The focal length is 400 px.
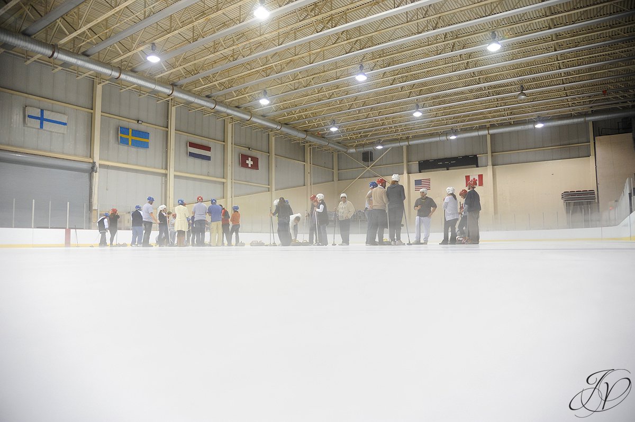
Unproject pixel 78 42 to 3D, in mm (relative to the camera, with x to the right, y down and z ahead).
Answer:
(-8530, -6036, 14453)

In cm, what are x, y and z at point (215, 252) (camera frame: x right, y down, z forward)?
(-149, 60, 587)

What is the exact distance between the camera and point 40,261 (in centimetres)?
326

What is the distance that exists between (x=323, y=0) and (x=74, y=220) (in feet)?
35.1

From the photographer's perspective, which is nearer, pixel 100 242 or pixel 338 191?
pixel 100 242

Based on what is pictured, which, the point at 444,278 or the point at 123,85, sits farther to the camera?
the point at 123,85

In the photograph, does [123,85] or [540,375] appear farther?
[123,85]

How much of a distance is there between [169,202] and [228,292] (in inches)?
726

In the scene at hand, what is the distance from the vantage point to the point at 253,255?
14.5ft

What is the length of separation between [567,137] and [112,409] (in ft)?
88.7

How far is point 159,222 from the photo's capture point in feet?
42.5

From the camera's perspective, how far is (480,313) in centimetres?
88

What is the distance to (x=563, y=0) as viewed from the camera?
36.7 ft

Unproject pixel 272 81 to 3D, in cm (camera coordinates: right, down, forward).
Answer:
(-211, -604, 1889)

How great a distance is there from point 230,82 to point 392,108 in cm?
851

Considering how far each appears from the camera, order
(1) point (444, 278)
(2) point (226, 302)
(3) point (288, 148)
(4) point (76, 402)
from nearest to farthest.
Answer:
(4) point (76, 402), (2) point (226, 302), (1) point (444, 278), (3) point (288, 148)

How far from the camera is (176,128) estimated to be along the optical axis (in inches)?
761

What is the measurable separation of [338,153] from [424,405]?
96.8 ft

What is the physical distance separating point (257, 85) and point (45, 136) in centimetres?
877

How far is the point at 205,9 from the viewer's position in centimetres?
1310

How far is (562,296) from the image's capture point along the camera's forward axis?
43.7 inches

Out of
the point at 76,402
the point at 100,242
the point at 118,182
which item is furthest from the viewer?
the point at 118,182

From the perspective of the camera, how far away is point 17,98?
14.0 metres
